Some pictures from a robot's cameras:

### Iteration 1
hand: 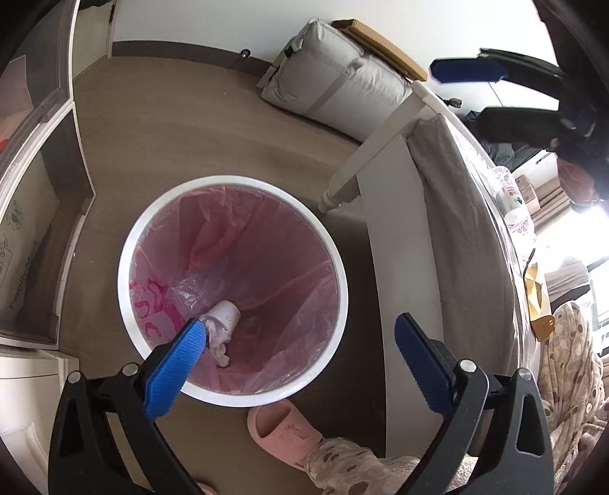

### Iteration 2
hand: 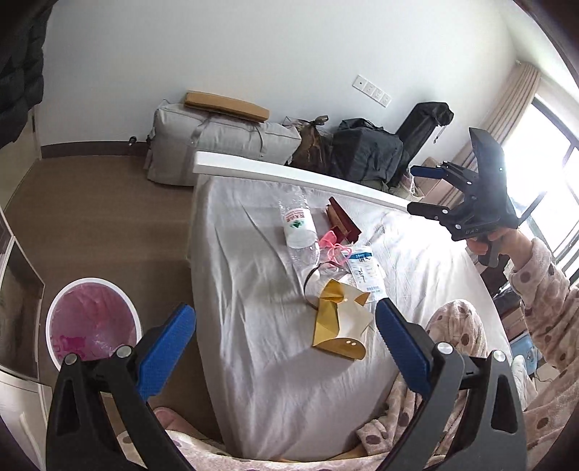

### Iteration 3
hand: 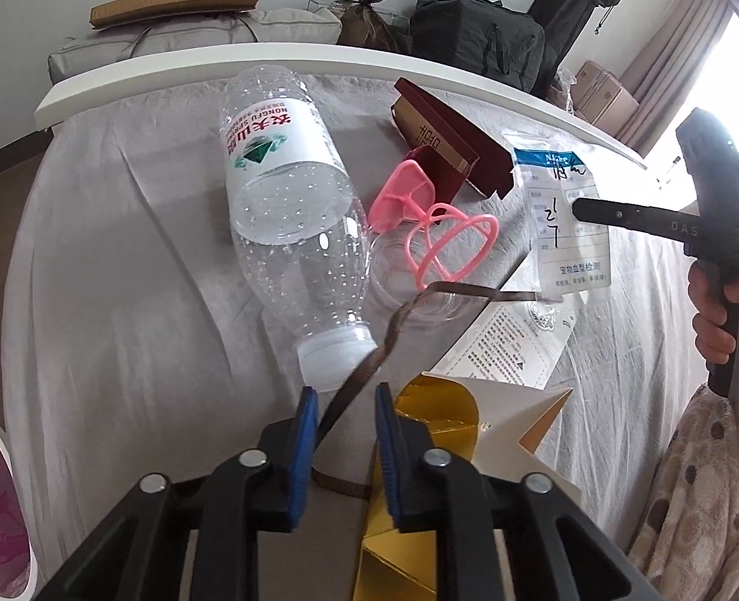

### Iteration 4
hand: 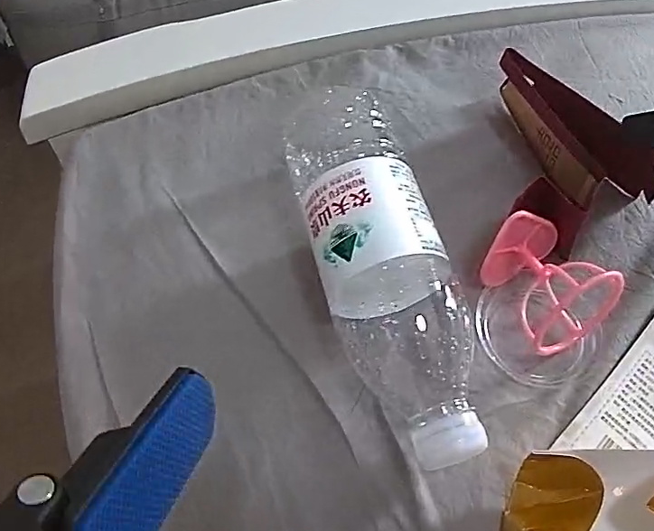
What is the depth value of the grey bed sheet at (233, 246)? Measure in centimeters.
32.2 centimetres.
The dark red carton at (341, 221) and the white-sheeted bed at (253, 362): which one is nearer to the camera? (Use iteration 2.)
The white-sheeted bed.
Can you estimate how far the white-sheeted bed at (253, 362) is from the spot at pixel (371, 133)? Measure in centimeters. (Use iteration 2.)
132.7 centimetres.
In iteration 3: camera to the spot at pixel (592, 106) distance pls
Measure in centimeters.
124.4 centimetres.
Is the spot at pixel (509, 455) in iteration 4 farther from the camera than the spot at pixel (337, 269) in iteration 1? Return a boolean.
False
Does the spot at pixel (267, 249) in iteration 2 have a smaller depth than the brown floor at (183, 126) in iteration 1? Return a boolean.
True
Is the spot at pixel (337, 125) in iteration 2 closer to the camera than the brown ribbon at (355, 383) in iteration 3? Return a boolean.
False
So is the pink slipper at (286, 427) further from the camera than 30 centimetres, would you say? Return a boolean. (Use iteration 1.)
True
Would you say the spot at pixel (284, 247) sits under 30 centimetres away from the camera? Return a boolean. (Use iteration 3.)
True
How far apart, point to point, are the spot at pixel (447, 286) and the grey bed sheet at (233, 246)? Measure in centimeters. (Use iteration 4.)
13.2 centimetres.
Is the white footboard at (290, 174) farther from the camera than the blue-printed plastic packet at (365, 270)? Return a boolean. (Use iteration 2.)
True
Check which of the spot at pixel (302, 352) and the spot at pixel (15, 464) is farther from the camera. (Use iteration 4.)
The spot at pixel (15, 464).
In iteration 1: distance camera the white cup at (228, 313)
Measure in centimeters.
38.7 centimetres.
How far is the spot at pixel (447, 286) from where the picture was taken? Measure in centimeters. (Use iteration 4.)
25.2 centimetres.
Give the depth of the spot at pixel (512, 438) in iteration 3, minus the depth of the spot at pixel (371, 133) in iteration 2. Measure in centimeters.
-102.5 centimetres.
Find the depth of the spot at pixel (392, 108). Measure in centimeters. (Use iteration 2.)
124.5 centimetres.
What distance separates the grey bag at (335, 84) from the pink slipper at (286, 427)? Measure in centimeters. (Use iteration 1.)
100.1 centimetres.
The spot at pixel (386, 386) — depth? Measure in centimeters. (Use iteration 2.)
33.4 centimetres.
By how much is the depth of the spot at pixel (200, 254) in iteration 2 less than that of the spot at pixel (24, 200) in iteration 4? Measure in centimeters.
55.4 centimetres.
